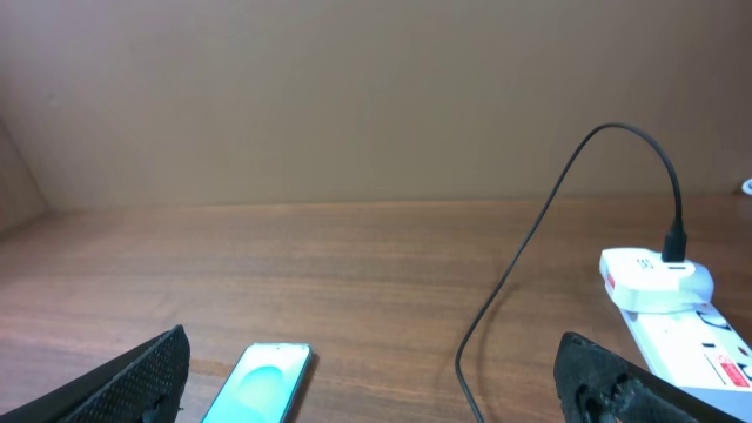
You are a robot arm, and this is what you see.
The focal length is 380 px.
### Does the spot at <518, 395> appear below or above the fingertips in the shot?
In the shot, the spot at <518, 395> is below the fingertips.

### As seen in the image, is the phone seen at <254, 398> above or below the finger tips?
The phone seen at <254, 398> appears below the finger tips in the image.

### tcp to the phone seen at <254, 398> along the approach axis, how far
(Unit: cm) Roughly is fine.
14 centimeters from the fingertips.

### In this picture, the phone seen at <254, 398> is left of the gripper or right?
My answer: left.

